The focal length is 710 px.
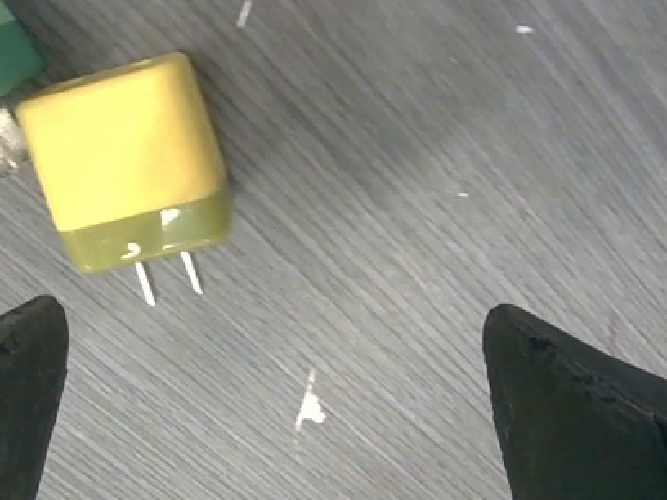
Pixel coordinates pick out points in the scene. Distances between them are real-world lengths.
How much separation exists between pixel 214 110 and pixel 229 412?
97 mm

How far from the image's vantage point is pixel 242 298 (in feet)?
0.674

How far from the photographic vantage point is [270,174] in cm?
19.0

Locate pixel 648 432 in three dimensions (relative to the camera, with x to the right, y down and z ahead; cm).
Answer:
(3.6, 2.1, 8.5)

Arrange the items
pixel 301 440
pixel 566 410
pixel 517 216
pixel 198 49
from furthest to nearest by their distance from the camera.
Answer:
1. pixel 301 440
2. pixel 517 216
3. pixel 198 49
4. pixel 566 410

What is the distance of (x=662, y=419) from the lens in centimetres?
8.6

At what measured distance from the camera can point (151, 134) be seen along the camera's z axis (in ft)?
0.507

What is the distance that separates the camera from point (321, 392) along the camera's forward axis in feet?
0.724

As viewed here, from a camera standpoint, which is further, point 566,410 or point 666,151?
point 666,151

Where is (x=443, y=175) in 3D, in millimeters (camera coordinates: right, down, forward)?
(29, -20, 193)

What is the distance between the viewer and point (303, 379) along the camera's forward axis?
218 millimetres

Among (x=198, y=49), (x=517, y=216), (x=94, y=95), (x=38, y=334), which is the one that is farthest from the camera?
(x=517, y=216)

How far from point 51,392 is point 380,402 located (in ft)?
0.373

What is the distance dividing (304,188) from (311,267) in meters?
0.024

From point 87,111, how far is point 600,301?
0.152 metres

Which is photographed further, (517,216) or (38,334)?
(517,216)

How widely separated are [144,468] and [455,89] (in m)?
0.154

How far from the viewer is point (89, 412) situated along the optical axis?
0.721 feet

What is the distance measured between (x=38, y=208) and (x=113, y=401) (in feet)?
0.218

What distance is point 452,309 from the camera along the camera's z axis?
0.210m

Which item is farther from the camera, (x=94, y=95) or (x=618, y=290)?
(x=618, y=290)

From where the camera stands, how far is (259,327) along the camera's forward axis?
0.210 metres

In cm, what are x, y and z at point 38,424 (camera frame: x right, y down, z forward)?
(-5.5, 3.2, 12.8)
